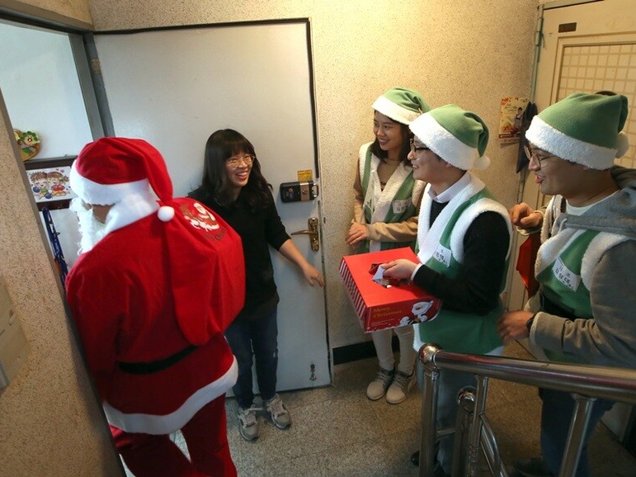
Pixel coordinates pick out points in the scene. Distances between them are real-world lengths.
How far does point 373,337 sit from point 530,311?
1176 mm

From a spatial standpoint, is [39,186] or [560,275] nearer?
[560,275]

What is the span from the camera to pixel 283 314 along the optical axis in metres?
2.36

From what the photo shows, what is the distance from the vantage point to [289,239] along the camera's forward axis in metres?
2.14

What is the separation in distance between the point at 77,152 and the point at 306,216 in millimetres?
1140

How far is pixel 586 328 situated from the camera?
3.67ft

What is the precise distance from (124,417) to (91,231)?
1.84 feet

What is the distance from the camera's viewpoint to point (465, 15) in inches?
84.7

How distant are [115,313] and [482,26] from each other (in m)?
2.22

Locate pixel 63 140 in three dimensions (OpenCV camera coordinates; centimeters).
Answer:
(-118, -46, 200)

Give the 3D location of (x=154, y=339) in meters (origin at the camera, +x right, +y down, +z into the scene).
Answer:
(-0.48, 0.30, 1.24)

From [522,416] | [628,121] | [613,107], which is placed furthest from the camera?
[522,416]

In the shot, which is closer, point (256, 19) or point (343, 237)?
point (256, 19)

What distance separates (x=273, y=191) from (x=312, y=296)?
637 millimetres

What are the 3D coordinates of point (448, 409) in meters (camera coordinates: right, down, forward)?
(0.51, 0.67, 1.61)

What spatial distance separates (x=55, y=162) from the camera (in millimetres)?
2009

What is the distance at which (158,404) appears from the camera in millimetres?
1285

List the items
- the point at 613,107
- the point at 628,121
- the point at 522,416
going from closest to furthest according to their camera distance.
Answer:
1. the point at 613,107
2. the point at 628,121
3. the point at 522,416

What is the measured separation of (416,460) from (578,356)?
1.11 meters

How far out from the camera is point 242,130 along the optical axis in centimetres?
204

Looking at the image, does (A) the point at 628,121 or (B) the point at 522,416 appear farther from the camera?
(B) the point at 522,416

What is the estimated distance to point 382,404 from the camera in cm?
235

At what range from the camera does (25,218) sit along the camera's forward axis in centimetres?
95
